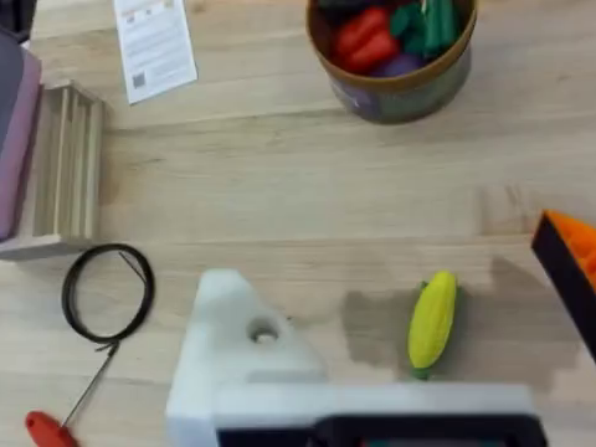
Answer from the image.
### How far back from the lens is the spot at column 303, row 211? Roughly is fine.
18 in, roughly.

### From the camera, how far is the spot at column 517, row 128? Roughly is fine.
It's roughly 16 in from the lens.

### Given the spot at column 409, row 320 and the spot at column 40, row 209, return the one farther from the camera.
I think the spot at column 40, row 209.

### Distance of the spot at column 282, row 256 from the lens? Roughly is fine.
Roughly 18 in from the viewpoint.

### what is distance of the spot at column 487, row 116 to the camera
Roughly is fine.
I'd say 17 in.

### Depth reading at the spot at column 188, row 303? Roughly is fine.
Close to 19 in.

